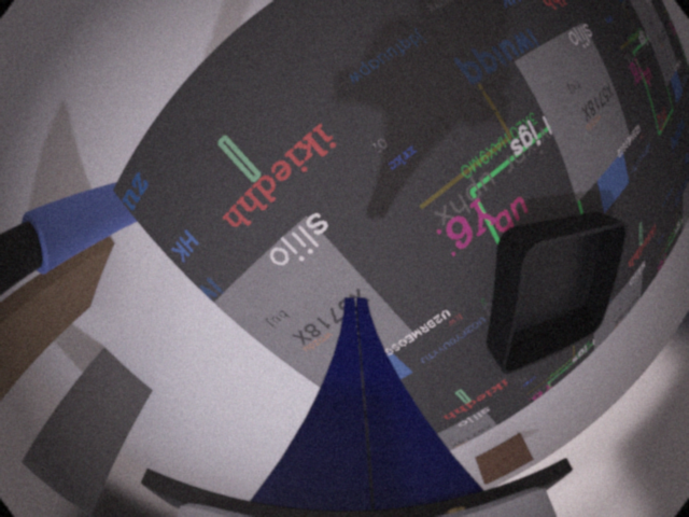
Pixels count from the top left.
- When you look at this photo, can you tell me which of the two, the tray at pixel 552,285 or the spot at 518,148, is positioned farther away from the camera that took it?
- The tray at pixel 552,285.
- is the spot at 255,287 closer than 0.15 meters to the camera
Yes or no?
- No.
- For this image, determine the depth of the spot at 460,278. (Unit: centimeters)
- 22 centimeters.
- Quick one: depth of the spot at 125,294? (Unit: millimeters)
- 906 millimeters.
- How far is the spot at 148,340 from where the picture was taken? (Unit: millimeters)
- 1013 millimeters.
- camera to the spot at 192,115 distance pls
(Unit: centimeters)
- 16 centimeters.
